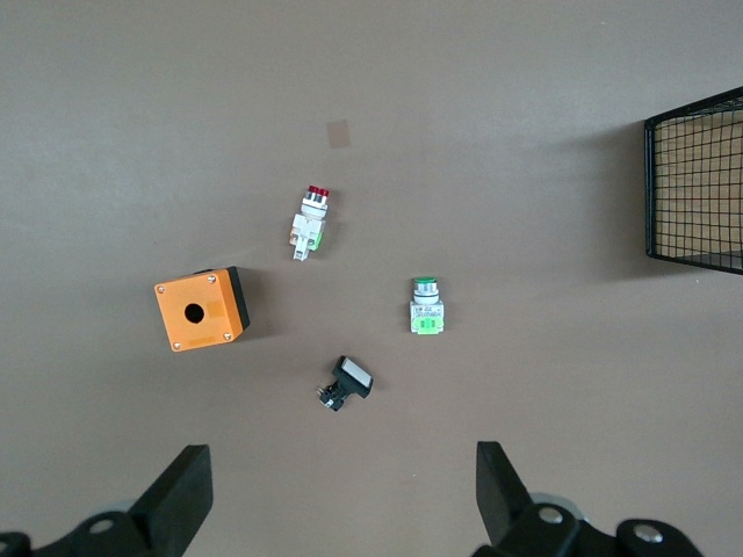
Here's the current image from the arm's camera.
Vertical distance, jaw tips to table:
379 millimeters
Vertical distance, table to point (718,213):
20 millimeters
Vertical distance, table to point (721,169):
21 millimeters
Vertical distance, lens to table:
529 millimeters
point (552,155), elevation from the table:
0 millimeters
